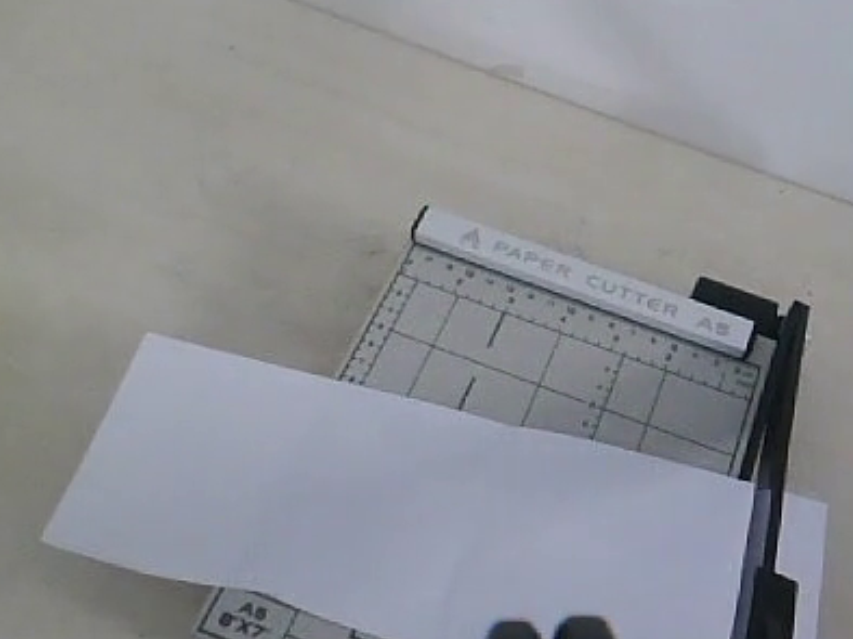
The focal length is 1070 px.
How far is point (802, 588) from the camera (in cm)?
47.6
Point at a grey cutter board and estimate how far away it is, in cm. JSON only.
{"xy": [479, 341], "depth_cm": 48.0}
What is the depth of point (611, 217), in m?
0.575
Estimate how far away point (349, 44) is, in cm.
61.8
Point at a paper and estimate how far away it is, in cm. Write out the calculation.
Pixel: (412, 520)
Edges: (377, 633), (434, 406)
Size in the image = sqrt((434 - 377)^2 + (633 - 406)^2) = 234 px
True size ≈ 10.0 cm
Depth = focal length * true size / size in the image = 1070 * 10.0 / 234 = 45.7 cm
